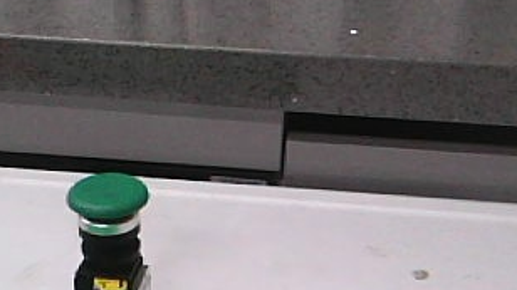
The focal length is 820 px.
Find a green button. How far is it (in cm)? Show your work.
Pixel: (103, 196)
Edge pixels: (67, 196), (148, 196)
Apparent span = 148 - 67 = 81 px
Actual span ≈ 3.7 cm
Depth = focal length × actual span / apparent span = 820 × 3.7 / 81 = 37.5 cm
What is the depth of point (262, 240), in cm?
49.9
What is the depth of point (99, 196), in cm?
38.6
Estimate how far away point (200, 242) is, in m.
0.496
